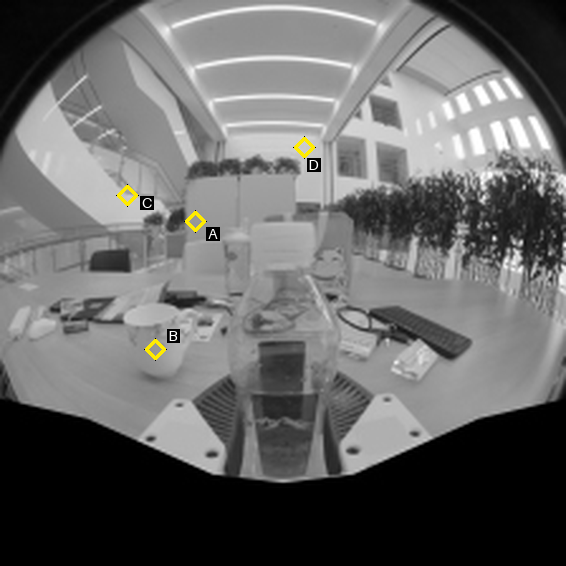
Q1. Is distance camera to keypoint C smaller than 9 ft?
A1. No.

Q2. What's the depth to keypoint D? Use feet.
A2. 21.2

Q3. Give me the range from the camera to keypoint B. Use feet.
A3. 0.8

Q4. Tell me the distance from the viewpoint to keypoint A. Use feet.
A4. 9.8

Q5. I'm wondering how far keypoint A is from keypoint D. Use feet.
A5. 17.7

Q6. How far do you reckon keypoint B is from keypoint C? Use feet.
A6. 18.4

